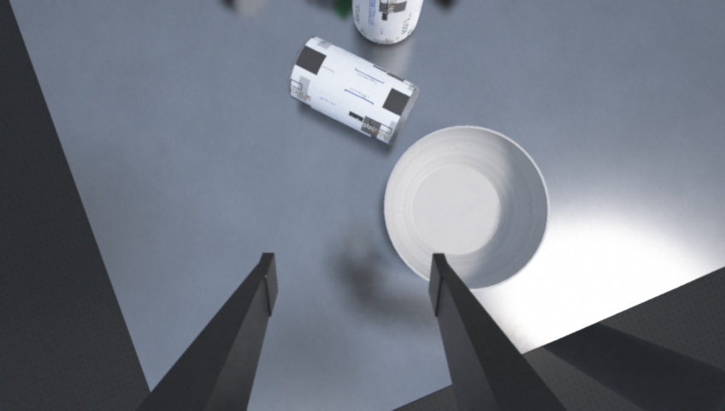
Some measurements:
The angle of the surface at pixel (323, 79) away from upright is 69 deg.
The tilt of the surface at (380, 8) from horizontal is 90 deg.
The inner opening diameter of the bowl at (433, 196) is 6.2in.
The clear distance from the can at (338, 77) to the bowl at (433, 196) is 0.7in.
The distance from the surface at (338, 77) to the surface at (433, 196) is 6.3in.
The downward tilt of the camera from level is 86 deg.
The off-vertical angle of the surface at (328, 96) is 46 deg.
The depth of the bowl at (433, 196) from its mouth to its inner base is 1.6in.
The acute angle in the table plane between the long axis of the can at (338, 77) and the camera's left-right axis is 27 deg.
